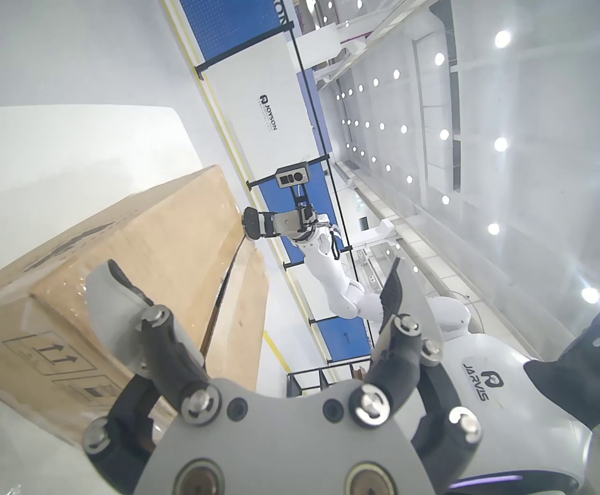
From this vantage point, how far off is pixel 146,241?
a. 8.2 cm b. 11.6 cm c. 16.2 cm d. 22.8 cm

c

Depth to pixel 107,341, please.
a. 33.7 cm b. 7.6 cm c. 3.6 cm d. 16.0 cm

b

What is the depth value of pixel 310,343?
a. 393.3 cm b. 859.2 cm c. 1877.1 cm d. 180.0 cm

a

